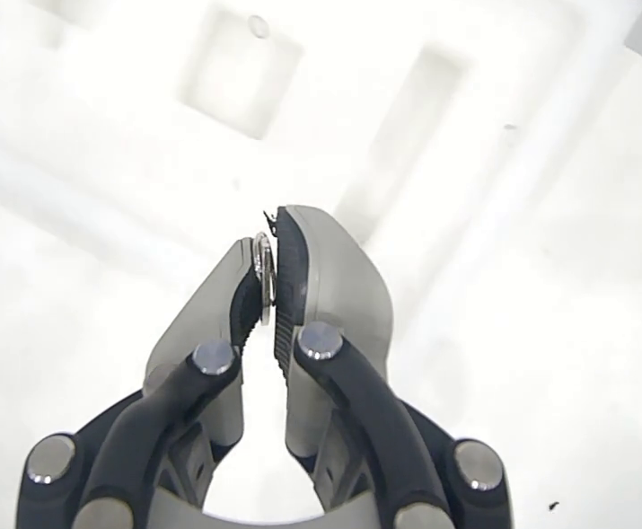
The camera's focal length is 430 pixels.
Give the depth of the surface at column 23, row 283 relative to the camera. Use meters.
0.255 meters
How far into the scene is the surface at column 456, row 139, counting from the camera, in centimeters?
19.9 centimeters
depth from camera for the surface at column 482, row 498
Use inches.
2.8 inches
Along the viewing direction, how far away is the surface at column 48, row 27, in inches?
7.3 inches
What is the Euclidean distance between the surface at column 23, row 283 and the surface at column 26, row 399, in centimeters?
8.4 centimeters
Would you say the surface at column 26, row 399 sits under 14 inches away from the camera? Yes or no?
yes
